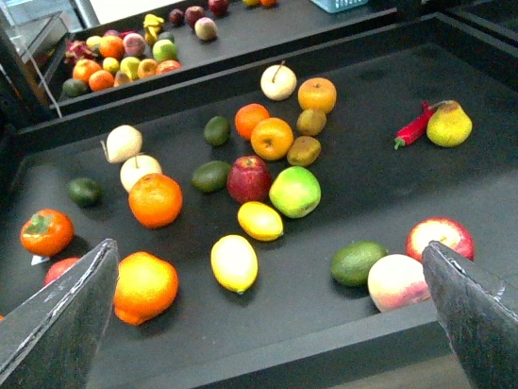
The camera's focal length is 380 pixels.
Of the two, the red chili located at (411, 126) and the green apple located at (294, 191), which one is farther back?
red chili
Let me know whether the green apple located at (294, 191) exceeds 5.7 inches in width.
No.
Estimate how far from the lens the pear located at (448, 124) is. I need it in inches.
26.1
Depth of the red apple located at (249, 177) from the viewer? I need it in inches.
25.7
